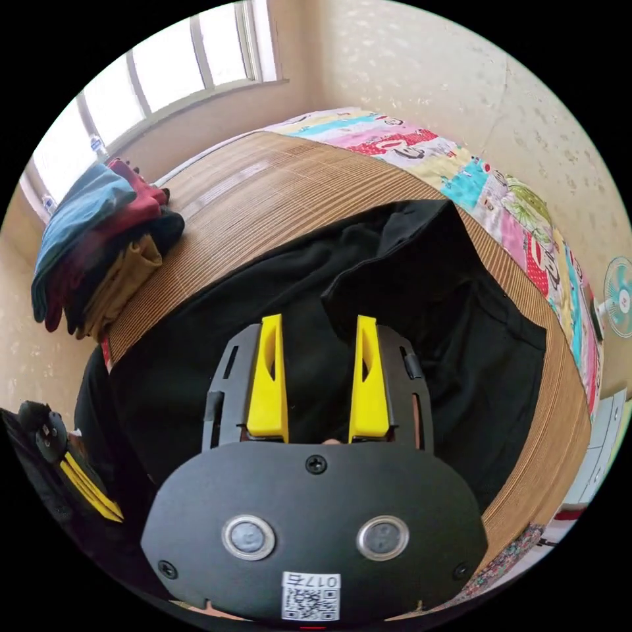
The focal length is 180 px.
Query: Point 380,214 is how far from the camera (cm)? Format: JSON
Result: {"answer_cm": 29.5}
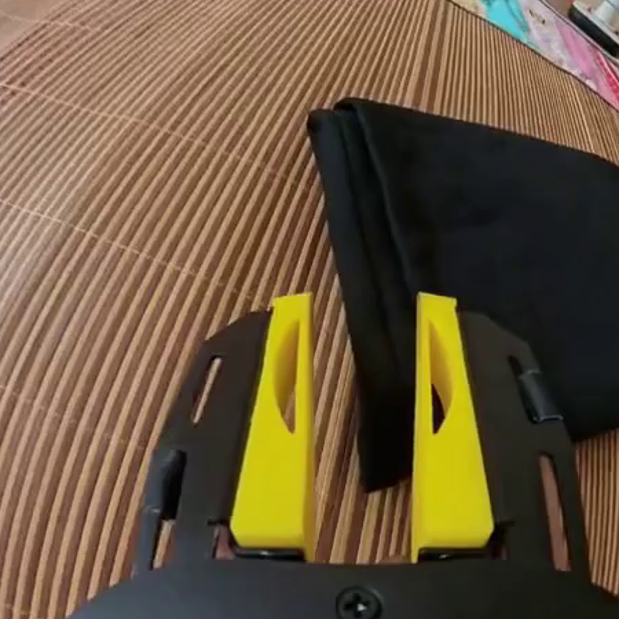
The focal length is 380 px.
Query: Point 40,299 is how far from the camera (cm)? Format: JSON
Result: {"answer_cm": 17.2}
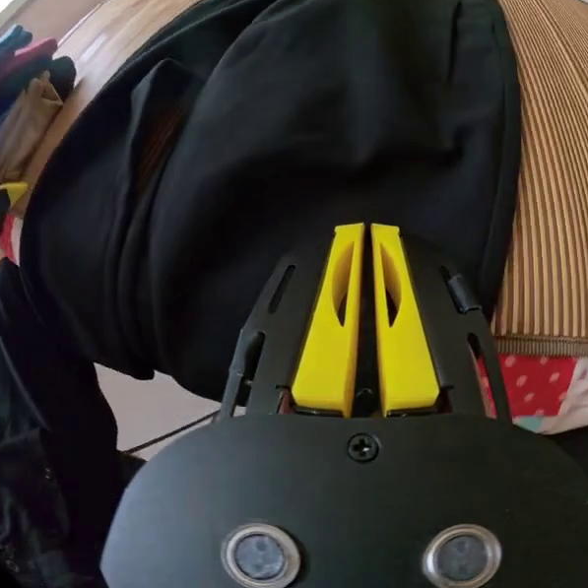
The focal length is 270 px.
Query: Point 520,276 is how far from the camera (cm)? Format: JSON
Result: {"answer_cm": 13.9}
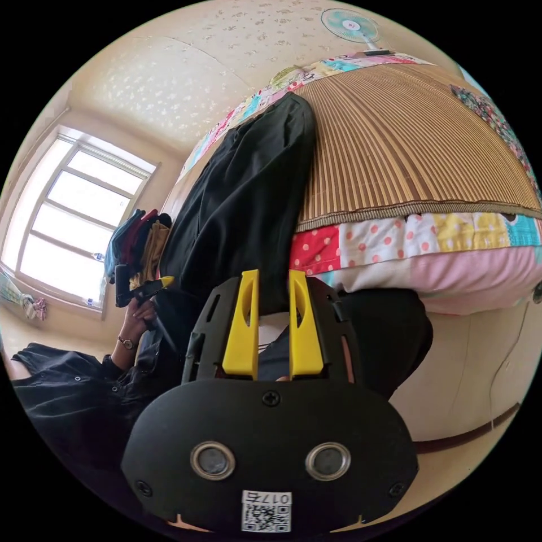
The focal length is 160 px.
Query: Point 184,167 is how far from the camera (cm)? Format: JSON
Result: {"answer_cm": 111.4}
